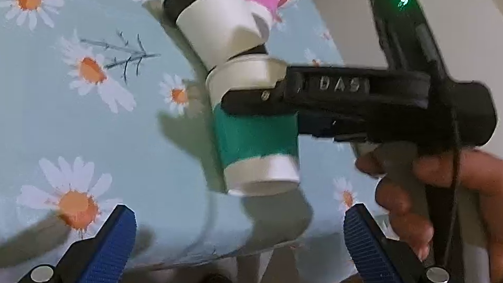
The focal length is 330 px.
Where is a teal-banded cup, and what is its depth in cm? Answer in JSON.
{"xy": [259, 149], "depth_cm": 21.3}
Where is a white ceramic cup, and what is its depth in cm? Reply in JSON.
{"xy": [209, 7], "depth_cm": 25.6}
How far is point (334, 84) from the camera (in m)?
0.17
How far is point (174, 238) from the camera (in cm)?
19.8
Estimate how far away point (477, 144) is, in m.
0.15
